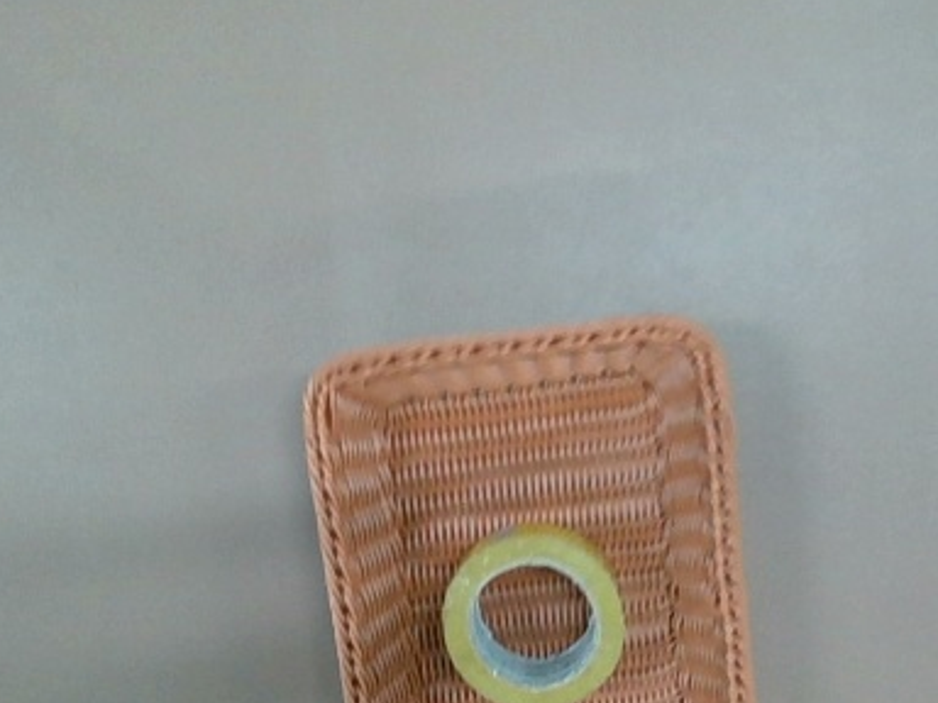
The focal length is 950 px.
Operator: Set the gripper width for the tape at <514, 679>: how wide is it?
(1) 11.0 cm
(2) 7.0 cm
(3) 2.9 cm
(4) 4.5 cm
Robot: 1
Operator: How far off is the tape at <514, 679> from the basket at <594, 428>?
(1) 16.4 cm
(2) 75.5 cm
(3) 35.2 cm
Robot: 1
